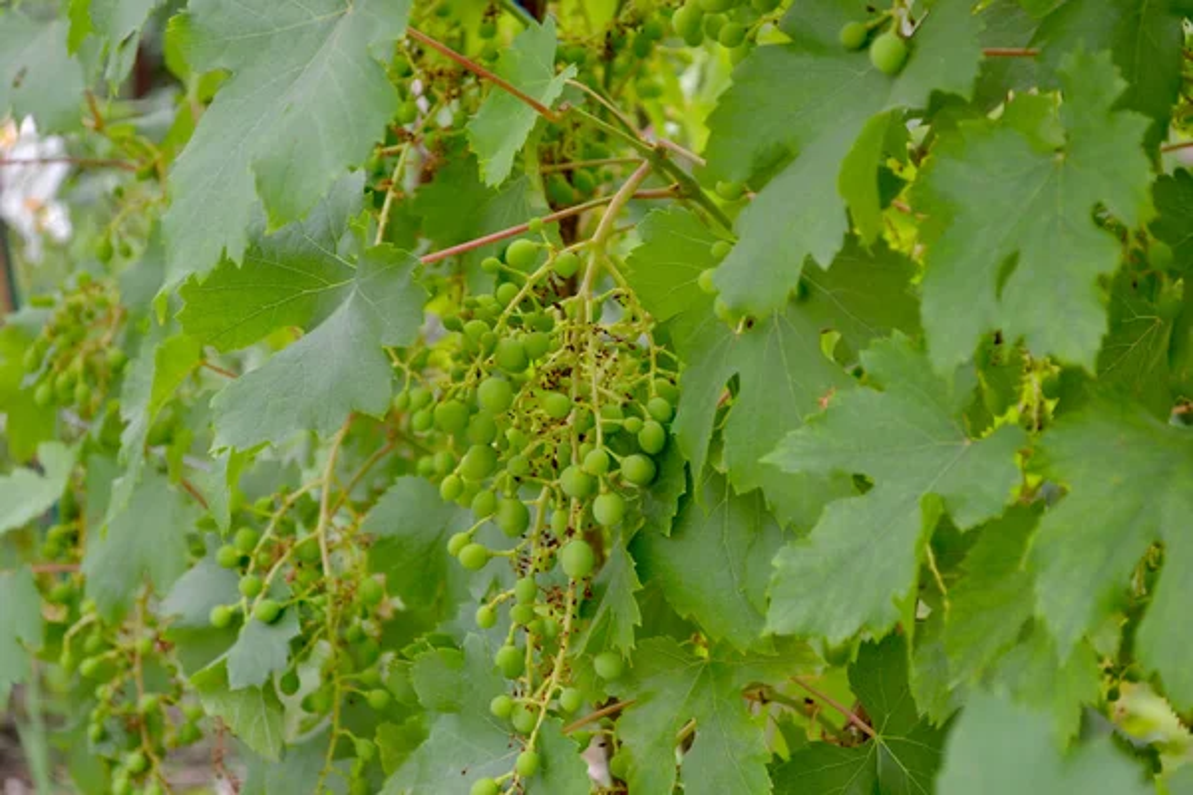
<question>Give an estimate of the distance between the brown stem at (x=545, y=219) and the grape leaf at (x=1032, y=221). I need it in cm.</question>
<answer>~19.1 centimeters</answer>
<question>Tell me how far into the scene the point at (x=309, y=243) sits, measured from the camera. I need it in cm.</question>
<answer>~66.1 centimeters</answer>
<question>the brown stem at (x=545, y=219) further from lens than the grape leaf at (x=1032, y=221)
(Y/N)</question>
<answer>Y</answer>
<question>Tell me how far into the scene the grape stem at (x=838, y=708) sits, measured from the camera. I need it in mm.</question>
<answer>~651 millimeters</answer>
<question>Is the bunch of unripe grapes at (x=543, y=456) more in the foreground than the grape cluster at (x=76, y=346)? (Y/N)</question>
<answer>Y</answer>
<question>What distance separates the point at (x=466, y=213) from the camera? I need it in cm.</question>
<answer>~72.6 centimeters</answer>
